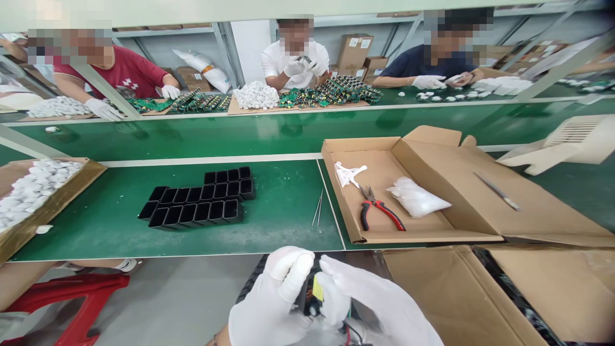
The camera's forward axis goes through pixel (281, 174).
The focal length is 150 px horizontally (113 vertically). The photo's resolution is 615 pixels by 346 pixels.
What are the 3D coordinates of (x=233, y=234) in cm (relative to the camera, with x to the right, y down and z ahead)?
(-11.4, 19.1, 36.3)

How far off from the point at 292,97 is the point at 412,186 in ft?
2.570

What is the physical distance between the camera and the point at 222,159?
570 millimetres

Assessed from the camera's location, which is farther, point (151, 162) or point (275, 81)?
point (275, 81)

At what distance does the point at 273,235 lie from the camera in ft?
1.168

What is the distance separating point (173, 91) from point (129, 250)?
1.027 m

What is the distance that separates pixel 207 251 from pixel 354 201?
39.2cm

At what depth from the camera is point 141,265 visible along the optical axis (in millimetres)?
940

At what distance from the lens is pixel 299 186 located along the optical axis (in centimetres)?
45.2

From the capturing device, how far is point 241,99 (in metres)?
0.819

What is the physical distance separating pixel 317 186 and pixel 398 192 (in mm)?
200

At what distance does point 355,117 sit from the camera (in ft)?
3.660

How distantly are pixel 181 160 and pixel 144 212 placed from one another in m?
0.274

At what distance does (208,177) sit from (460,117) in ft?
5.885

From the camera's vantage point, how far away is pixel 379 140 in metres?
0.525

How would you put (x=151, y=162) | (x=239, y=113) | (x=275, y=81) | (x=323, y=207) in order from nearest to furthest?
1. (x=323, y=207)
2. (x=151, y=162)
3. (x=239, y=113)
4. (x=275, y=81)

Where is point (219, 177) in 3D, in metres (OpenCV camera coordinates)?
(-0.170, 0.013, 0.423)

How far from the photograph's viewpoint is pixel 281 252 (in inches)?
7.78

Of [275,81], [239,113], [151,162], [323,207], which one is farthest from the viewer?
[275,81]

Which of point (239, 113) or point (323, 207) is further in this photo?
point (239, 113)

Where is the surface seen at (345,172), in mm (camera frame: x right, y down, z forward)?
(193, -5, 460)

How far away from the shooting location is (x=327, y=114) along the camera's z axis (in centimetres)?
91.5
